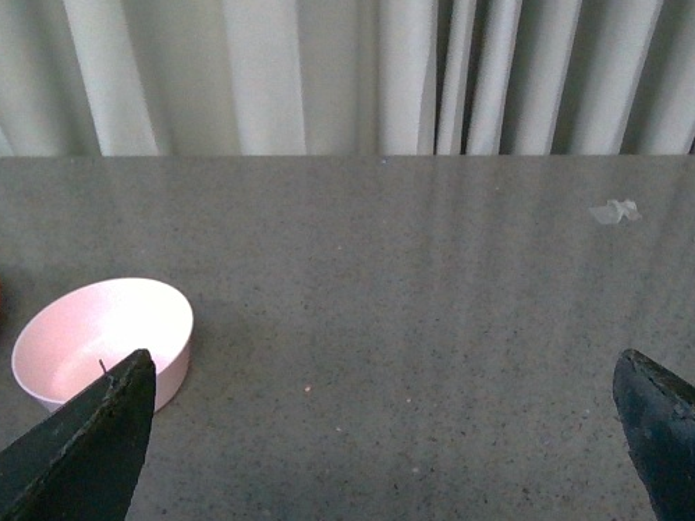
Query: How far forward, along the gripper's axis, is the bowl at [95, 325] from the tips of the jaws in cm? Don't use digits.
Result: twenty-six centimetres
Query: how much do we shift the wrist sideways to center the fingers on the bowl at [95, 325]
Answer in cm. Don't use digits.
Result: left nineteen centimetres
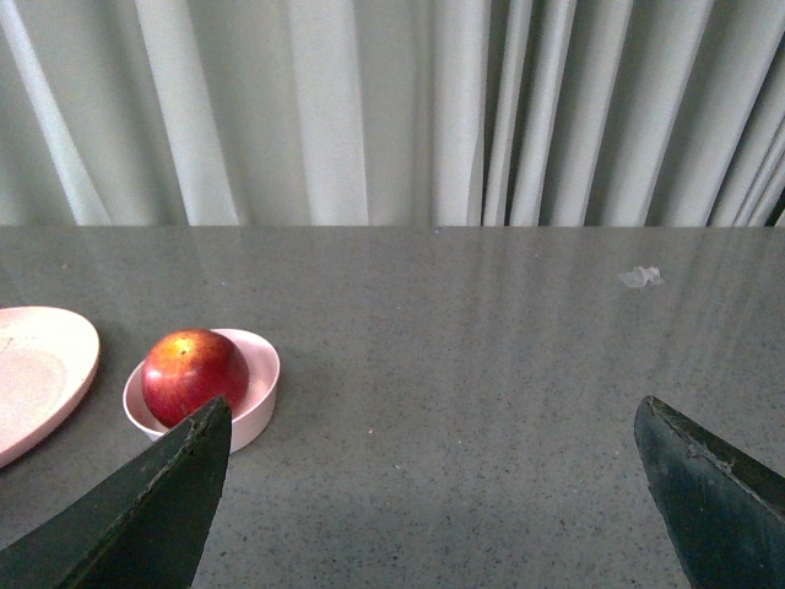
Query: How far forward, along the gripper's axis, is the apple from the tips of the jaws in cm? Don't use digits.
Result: twenty-one centimetres
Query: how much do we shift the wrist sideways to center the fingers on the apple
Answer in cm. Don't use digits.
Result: left fifteen centimetres
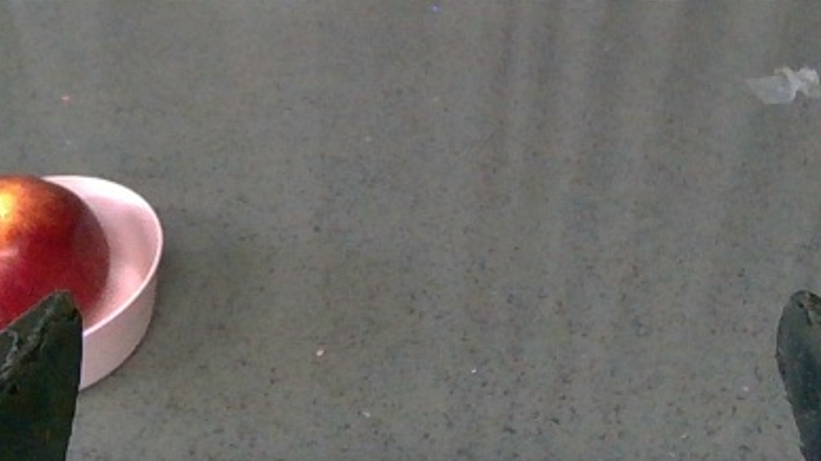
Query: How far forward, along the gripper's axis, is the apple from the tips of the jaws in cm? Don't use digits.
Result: twenty centimetres
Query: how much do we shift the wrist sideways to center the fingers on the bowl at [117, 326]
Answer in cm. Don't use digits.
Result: left twelve centimetres
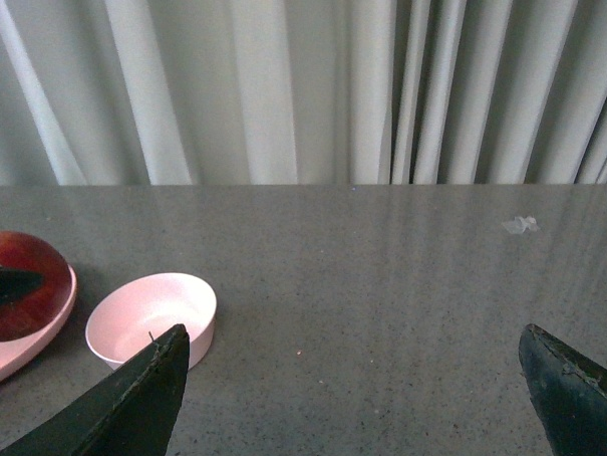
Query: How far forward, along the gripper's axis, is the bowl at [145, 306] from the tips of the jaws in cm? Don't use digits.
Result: twenty-six centimetres
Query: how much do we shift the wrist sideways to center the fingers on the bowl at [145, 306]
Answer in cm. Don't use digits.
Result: left nineteen centimetres
